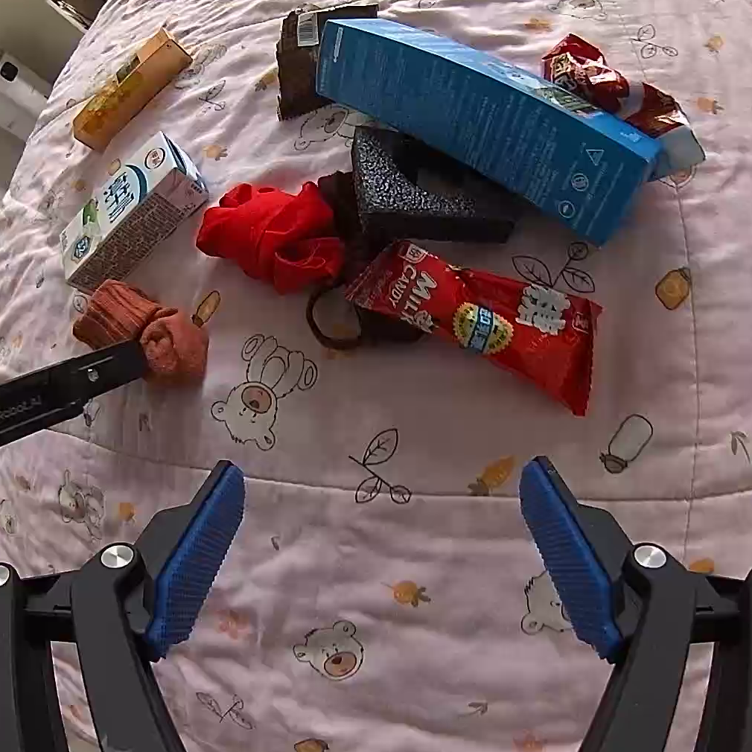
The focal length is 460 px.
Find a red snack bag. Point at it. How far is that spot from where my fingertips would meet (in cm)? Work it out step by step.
Where the fingertips would meet: pixel (381, 473), depth ~ 12.9 cm
Red snack bag: pixel (539, 333), depth ~ 17.6 cm
Ahead = object depth - fingertip depth = 17.6 - 12.9 = 4.7 cm
Right of the fingertips ~ 6.4 cm
Down from the fingertips ~ -4.2 cm
Straight-line distance = sqrt(ahead**2 + right**2 + down**2) = sqrt(4.7**2 + 6.4**2 + (-4.2)**2) = 9.0 cm
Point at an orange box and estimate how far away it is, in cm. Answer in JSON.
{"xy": [158, 60], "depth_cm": 30.6}
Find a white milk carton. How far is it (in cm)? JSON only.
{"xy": [155, 188], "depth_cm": 24.1}
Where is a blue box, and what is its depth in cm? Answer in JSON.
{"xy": [576, 161], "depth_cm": 15.9}
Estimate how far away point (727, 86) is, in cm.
18.1
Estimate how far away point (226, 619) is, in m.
0.211
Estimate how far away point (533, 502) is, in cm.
11.1
